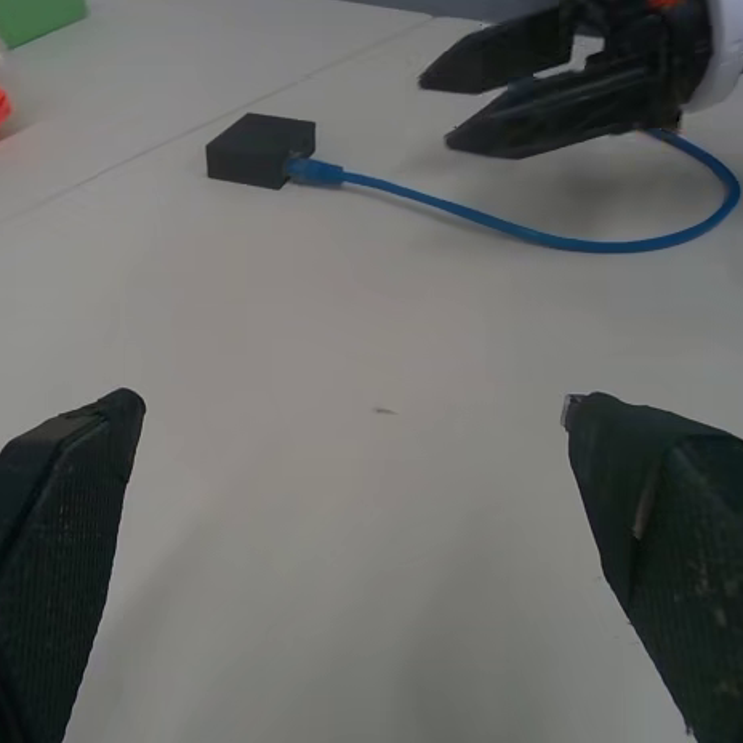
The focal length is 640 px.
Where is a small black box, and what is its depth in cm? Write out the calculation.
Position in the image: (250, 151)
Edge pixels: (211, 143), (302, 156)
Size in pixels = √((302 − 211)² + (156 − 143)²) = 92 px
Physical size ≈ 5.1 cm
Depth = focal length × physical size / size in pixels = 640 × 5.1 / 92 = 35.5 cm
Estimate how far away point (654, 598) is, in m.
0.07
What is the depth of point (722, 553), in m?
0.06
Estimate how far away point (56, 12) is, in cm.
56.5
